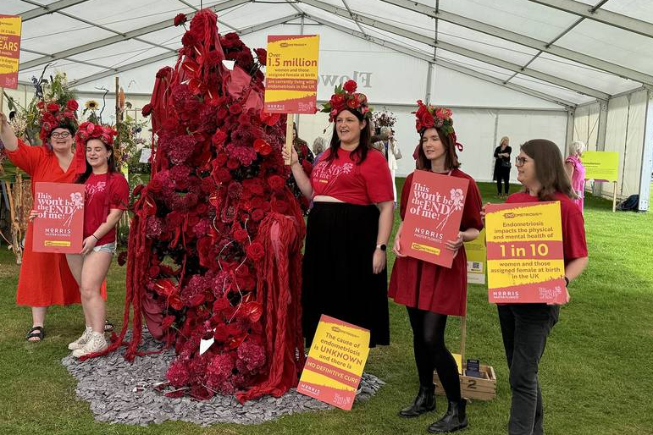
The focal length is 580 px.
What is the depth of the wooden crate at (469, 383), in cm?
326.6
